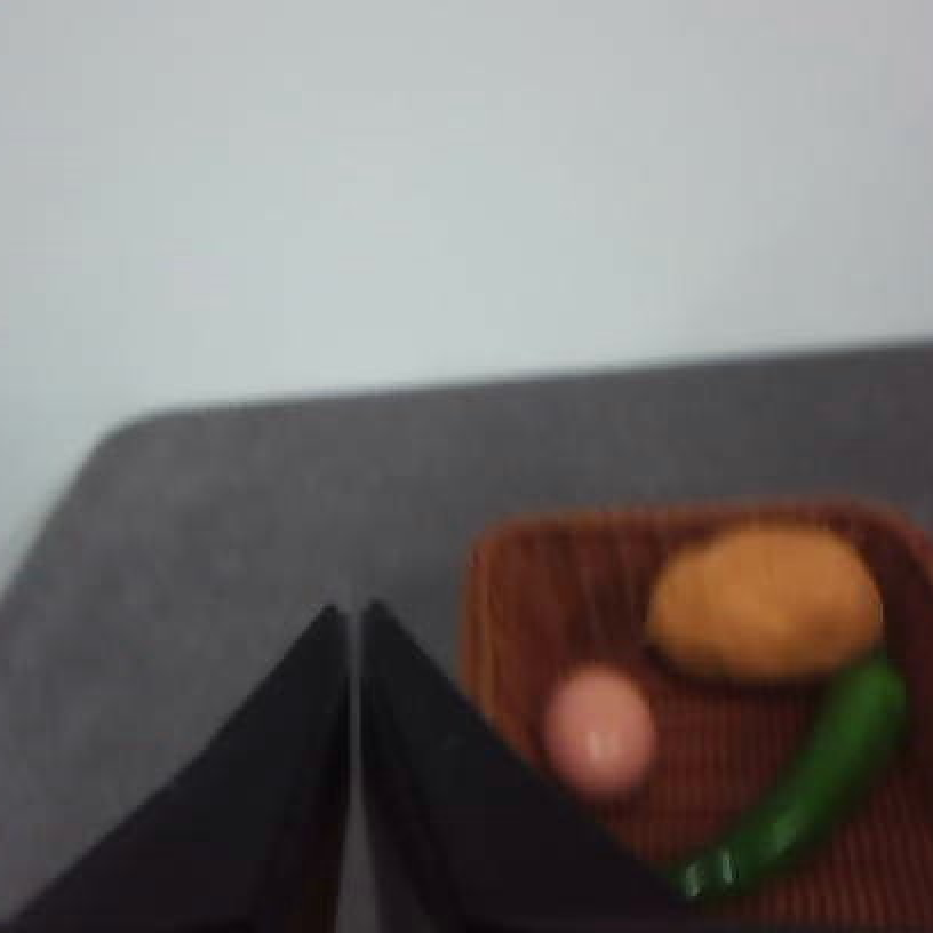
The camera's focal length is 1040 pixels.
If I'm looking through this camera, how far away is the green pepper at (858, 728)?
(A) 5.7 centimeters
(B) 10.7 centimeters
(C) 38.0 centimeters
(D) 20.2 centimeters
(C) 38.0 centimeters
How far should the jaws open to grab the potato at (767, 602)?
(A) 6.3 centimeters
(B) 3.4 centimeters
(A) 6.3 centimeters
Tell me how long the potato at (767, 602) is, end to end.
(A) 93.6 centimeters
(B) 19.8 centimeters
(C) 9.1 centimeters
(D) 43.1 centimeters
(C) 9.1 centimeters
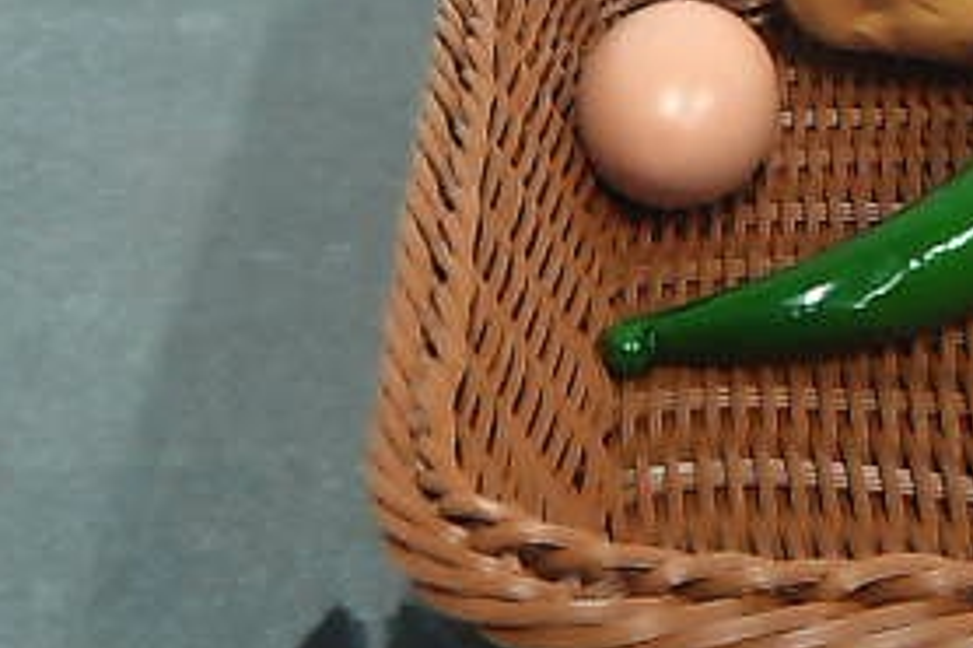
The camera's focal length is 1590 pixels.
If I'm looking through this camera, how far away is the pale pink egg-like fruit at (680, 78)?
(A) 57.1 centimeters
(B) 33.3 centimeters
(B) 33.3 centimeters
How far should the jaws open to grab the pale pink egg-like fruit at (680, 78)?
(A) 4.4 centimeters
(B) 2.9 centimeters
(A) 4.4 centimeters
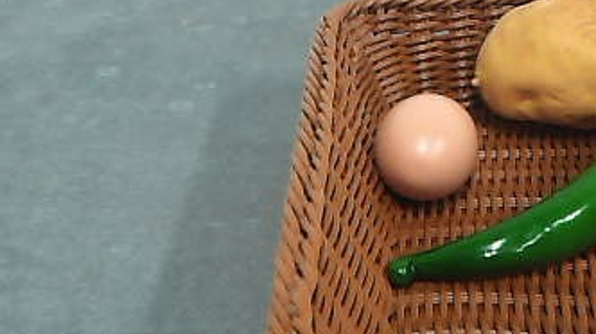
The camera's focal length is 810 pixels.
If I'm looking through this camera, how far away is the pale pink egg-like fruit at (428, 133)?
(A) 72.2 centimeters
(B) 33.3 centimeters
(B) 33.3 centimeters
